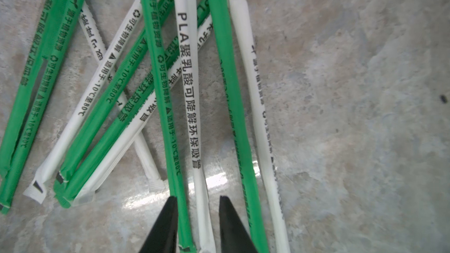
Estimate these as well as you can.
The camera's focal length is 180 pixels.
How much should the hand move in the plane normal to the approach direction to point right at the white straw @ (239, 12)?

2.0 centimeters to the right, then 8.8 centimeters up.

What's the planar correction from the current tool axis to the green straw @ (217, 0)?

0.7 centimeters to the right, then 9.3 centimeters up.

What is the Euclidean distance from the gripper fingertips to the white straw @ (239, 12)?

10.2 centimeters.

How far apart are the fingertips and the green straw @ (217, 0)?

10.4 centimeters.

